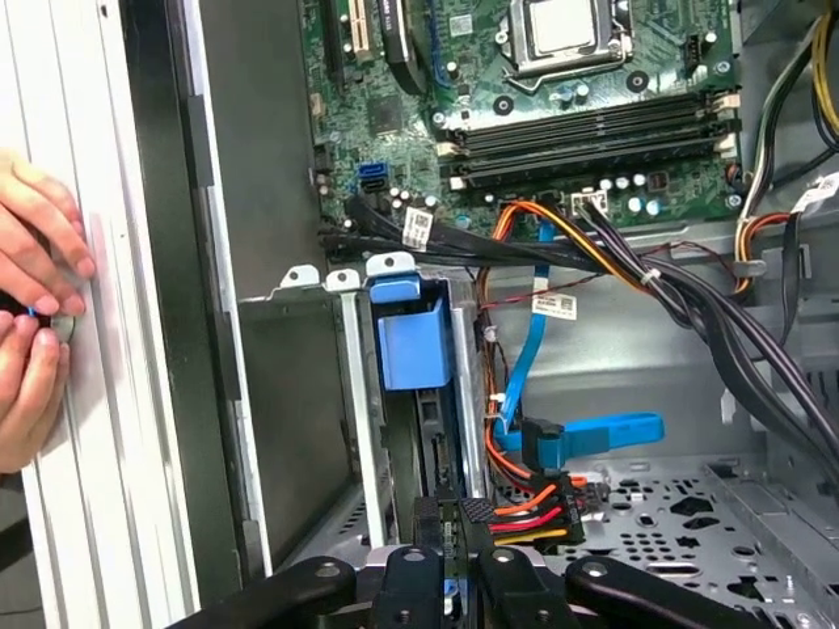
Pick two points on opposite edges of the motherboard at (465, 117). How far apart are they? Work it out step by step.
Actual span ~ 24.4 cm
Edge pixels: (312, 117), (737, 117)
Apparent span = 737 - 312 = 425 px
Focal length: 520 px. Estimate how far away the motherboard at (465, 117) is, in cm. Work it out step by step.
Distance = focal length * actual span / apparent span = 520 * 24.4 / 425 = 29.9 cm
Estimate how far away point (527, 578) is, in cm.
10.3
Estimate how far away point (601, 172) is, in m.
0.29
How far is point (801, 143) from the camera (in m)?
0.28
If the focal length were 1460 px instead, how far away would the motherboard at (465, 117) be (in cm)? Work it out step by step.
Distance = focal length * actual span / apparent span = 1460 * 24.4 / 425 = 83.8 cm
